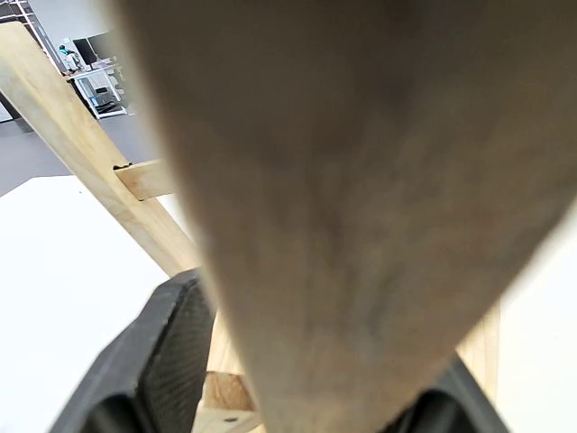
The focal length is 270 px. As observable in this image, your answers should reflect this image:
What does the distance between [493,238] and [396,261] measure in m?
0.016

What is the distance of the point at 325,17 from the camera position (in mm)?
42

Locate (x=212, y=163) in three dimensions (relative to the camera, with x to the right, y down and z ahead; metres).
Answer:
(-0.013, -0.014, 0.048)

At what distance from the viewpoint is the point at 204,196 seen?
0.164ft

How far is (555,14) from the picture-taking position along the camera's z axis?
39 millimetres

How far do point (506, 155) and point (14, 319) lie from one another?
0.460 m

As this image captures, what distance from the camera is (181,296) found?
0.071 meters

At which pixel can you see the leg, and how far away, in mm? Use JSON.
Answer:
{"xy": [343, 180], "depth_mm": 46}

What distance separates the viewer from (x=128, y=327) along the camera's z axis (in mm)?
63

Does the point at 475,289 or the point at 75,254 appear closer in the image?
the point at 475,289

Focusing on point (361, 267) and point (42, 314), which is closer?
point (361, 267)

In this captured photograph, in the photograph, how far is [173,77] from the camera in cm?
4.6

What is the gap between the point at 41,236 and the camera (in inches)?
17.50

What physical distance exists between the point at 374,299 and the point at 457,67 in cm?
3.9

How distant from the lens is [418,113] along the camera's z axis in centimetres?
4.2

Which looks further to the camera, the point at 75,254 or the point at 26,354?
the point at 75,254

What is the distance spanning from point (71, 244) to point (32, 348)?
0.561 ft

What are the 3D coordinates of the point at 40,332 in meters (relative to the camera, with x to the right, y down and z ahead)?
(-0.265, 0.099, 0.296)
